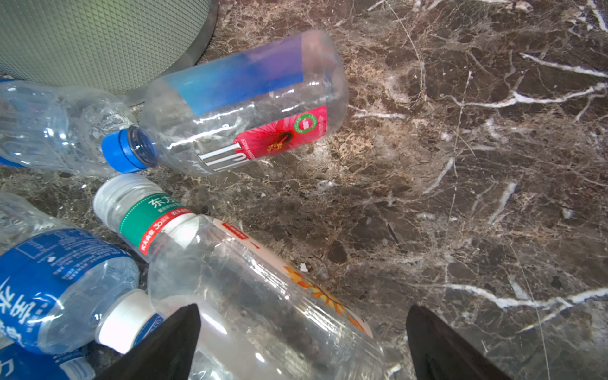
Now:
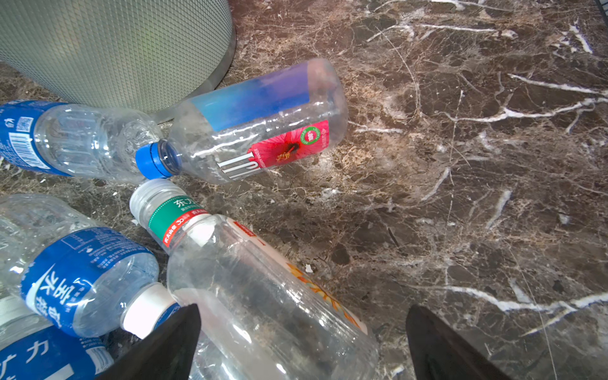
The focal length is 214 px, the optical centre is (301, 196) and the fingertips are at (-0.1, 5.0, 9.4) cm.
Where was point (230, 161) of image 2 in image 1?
[213, 152]
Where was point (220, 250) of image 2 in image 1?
[206, 249]
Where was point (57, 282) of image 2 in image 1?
[13, 299]
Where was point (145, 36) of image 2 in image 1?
out of view
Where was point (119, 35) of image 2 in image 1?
out of view
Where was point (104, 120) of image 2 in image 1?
[60, 102]
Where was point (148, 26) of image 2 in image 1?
out of view
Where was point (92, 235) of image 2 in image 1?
[55, 240]
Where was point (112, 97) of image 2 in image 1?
[67, 72]
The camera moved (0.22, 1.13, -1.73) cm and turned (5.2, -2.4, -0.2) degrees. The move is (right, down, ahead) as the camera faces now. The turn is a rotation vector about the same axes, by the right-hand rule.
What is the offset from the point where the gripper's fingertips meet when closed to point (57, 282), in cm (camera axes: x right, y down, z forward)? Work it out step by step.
Match in image 1: (13, 299)
Lens distortion: small
Corrected for the turn = (13, 299) rotated by (-5.2, 2.4, 0.2) degrees = (24, 317)
Parallax in y = 317 - 282 = 35 px
Pixels from centre = 317 - 196 = 121 px
Depth = (focal length · move down - pixels from centre · move ahead) / parallax = (214 · 1.13 - 121 · (-1.73)) / 35 = (241.82 - (-209.33)) / 35 = 451.15 / 35 = 12.9 cm
Right of the camera ≈ -14.9 cm
Down from the camera ≈ 4.9 cm
From the fingertips = (right, down, depth) - fingertips = (-14.9, 4.9, 12.9) - (-0.1, 5.0, 9.4) = (-14.8, -0.1, 3.5) cm
Between the fingers? no
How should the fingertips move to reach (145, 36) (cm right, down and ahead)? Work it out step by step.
Match in image 1: out of view, so can't triangulate
Depth by eye ≈ 17.8 cm
Right of the camera ≈ -13.1 cm
Down from the camera ≈ -12.5 cm
From the fingertips = (right, down, depth) - fingertips = (-13.1, -12.5, 17.8) - (-0.1, 5.0, 9.4) = (-13.0, -17.5, 8.4) cm
Between the fingers? no
